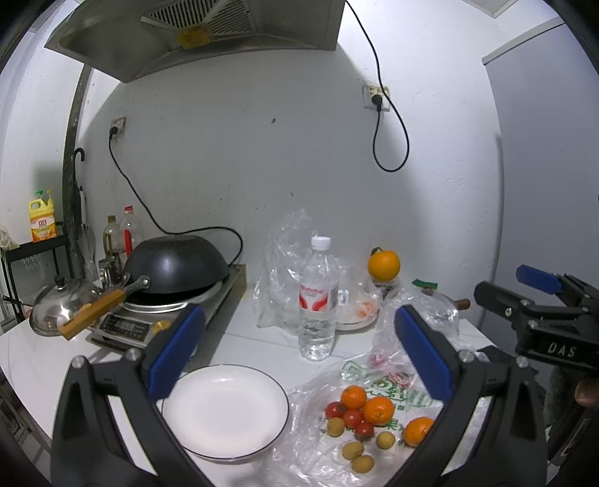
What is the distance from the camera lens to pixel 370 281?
0.487 metres

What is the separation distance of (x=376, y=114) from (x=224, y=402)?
0.827 m

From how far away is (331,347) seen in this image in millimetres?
405

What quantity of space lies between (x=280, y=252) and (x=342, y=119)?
0.476m

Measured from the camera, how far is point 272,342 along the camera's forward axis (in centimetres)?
44.4

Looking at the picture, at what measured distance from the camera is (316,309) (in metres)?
0.366

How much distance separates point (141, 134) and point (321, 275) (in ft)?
2.756

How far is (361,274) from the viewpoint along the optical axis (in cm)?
49.0

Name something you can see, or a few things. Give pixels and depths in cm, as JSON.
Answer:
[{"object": "bare white plate", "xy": [224, 410], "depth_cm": 25.1}]

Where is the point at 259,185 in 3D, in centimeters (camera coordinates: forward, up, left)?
(68.7, 17.2, 11.8)

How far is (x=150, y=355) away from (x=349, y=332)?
478 mm

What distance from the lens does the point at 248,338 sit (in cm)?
45.7

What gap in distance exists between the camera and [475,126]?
23.94 inches

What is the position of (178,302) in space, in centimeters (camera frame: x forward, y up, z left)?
(40.8, -12.2, 24.1)

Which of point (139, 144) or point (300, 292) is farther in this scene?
point (139, 144)

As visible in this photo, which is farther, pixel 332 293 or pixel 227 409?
pixel 332 293

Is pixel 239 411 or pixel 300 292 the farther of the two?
pixel 300 292

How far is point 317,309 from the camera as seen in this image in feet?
1.199
